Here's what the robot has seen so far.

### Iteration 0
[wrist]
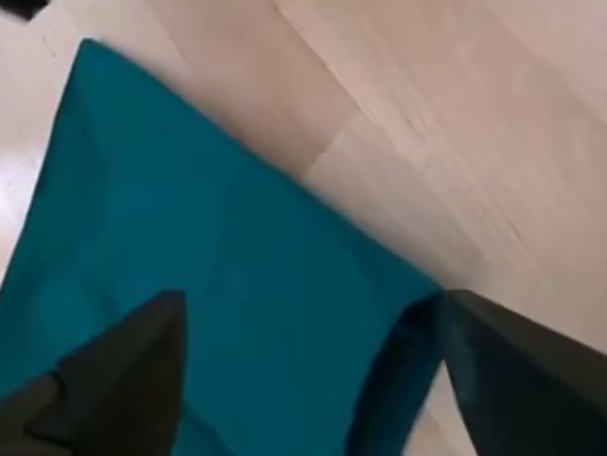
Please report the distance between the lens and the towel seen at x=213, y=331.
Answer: The towel seen at x=213, y=331 sits about 241 millimeters away.
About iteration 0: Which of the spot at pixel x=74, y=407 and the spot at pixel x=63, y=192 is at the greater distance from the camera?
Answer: The spot at pixel x=63, y=192.
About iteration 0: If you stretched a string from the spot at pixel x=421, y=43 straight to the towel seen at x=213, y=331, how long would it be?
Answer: approx 135 millimeters

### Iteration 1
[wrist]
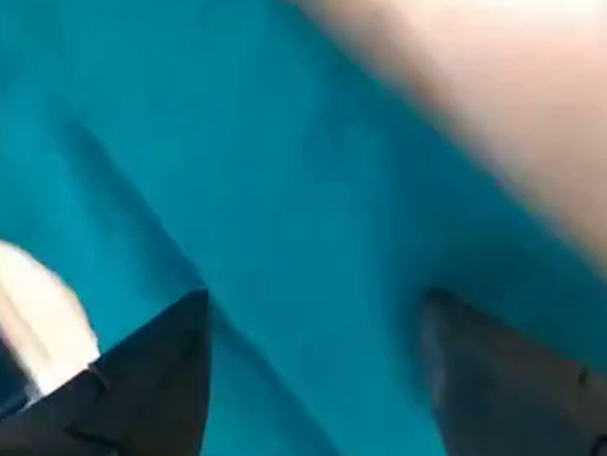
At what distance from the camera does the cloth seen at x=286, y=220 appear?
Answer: Roughly 160 millimeters from the viewpoint.
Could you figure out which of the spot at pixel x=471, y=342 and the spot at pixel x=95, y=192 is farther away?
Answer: The spot at pixel x=95, y=192.
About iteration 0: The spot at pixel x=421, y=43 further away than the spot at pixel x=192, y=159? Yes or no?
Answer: no
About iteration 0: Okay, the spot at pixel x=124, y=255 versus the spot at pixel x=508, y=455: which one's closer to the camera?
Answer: The spot at pixel x=508, y=455 is closer to the camera.
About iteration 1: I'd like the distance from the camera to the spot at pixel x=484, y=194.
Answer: About 126 millimeters from the camera.
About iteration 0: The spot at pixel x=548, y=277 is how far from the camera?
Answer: It's roughly 164 millimeters from the lens.
